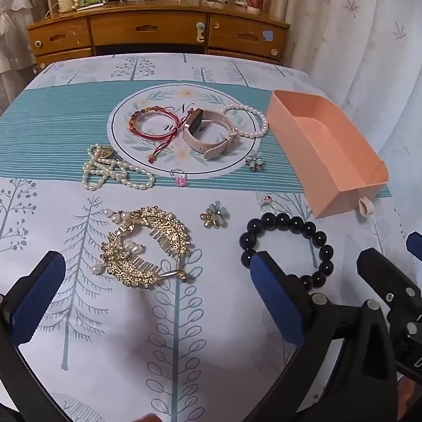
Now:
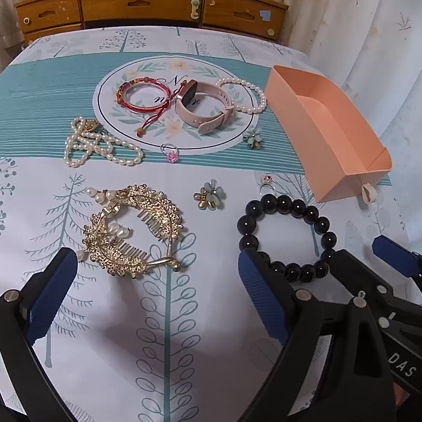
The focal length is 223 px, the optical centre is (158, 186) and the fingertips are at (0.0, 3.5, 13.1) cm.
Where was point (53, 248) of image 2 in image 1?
[72, 262]
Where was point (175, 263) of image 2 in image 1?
[184, 275]
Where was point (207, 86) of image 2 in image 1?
[212, 113]
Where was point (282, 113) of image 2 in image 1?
[282, 135]
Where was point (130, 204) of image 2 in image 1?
[143, 223]
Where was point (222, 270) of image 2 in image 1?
[225, 282]
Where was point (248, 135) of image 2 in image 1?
[250, 159]
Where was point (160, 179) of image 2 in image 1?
[170, 202]
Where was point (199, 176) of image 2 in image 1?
[205, 198]
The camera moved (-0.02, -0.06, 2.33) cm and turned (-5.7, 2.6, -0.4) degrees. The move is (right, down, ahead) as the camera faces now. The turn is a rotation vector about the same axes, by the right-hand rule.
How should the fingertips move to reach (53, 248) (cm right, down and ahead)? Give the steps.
In image 1: (72, 262)
Lens distortion: too large to triangulate
Depth ≈ 16.8 cm
Right of the camera ≈ -8.8 cm
Down from the camera ≈ 5.2 cm
From the fingertips = (right, down, depth) - fingertips = (-8.8, 5.2, 16.8) - (0.0, 3.5, 13.1) = (-8.8, 1.7, 3.7) cm
If I closed now, would that point be between the fingertips? no
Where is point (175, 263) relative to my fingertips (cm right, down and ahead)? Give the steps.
In image 1: (184, 275)
Lens distortion: too large to triangulate
Depth ≈ 15.6 cm
Right of the camera ≈ 1.3 cm
Down from the camera ≈ 5.6 cm
From the fingertips = (right, down, depth) - fingertips = (1.3, 5.6, 15.6) - (0.0, 3.5, 13.1) = (1.3, 2.1, 2.5) cm
If I closed now, would that point be between the fingertips? no
